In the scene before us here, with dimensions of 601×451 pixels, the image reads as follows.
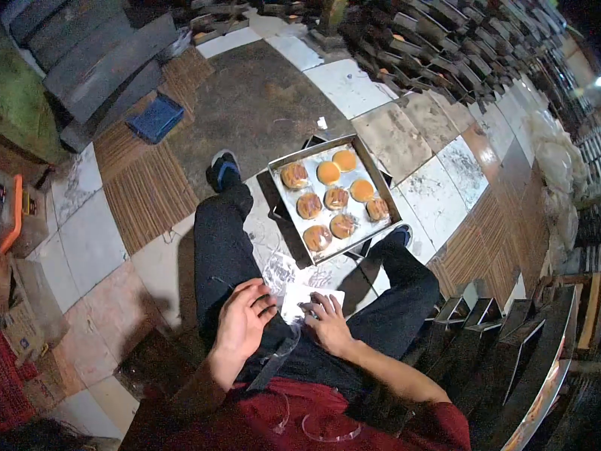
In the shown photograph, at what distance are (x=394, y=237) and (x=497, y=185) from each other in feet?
3.76

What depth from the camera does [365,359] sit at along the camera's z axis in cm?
38.3

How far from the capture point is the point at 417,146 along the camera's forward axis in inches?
43.61

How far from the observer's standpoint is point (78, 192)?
737 mm

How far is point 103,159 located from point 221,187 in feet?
2.38

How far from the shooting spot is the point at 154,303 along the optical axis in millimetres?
731

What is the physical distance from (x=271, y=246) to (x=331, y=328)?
517 mm

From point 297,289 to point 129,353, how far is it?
78.2 cm

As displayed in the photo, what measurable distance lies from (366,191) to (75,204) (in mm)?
1383

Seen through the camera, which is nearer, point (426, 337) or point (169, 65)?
point (426, 337)

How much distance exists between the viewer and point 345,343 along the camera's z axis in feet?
1.33

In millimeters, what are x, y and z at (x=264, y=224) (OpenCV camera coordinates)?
(-142, -4, 901)

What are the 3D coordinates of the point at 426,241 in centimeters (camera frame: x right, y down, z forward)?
(61.7, 7.6, 100.4)

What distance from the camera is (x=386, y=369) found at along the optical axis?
1.145 feet

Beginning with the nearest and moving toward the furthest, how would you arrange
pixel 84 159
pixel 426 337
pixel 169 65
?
pixel 426 337 < pixel 84 159 < pixel 169 65

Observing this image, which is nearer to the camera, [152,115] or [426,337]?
[426,337]

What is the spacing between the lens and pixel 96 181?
0.77m

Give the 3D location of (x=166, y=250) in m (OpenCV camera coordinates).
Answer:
(-0.532, 0.100, 0.805)

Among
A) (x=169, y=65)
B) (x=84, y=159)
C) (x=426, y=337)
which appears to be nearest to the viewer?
(x=426, y=337)

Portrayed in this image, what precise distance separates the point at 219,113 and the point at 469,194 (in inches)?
57.55

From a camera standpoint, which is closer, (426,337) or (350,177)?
(426,337)

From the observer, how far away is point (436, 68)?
0.95 metres

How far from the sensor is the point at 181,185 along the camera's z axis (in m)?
0.86
